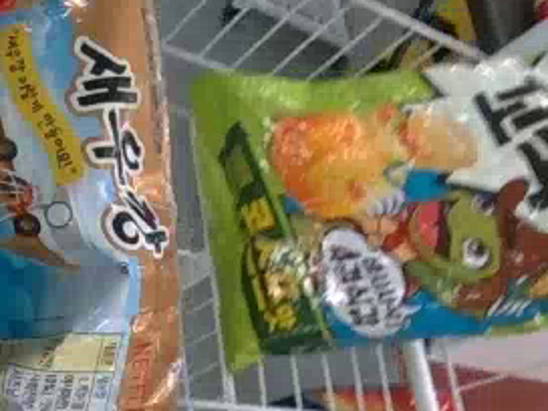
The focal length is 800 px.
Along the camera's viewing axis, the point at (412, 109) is 16.1 inches out.
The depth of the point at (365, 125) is 15.8 inches.
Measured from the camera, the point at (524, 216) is 14.9 inches away.
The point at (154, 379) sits 6.9 inches from the camera.
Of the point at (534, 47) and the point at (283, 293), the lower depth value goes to the point at (283, 293).
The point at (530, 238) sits 14.8 inches from the camera.
